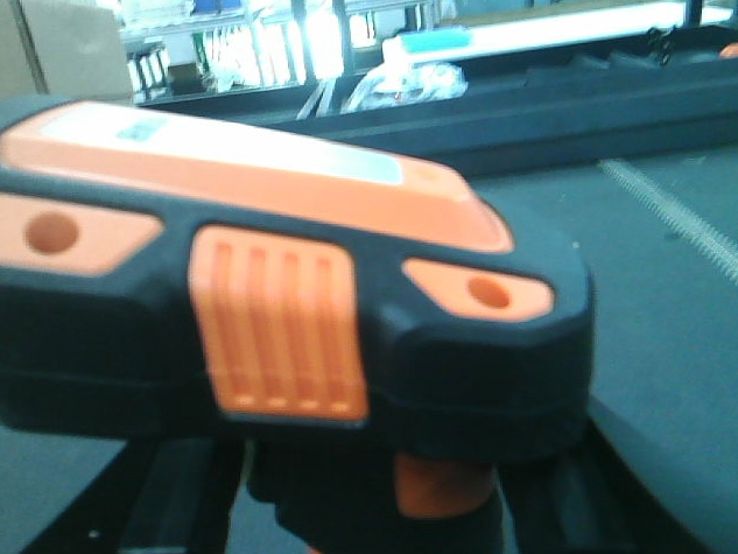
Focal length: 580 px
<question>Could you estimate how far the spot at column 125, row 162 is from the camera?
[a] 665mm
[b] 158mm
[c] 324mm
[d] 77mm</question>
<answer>[d]</answer>
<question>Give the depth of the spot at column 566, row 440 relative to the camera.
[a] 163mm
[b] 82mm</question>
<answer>[b]</answer>
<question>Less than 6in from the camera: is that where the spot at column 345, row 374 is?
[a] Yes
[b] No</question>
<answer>[a]</answer>
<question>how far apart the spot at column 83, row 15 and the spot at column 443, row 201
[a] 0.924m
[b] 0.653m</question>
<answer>[a]</answer>
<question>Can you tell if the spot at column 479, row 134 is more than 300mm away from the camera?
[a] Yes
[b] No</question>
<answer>[a]</answer>
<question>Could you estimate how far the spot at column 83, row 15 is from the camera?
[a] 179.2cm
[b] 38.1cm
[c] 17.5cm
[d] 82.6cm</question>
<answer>[d]</answer>
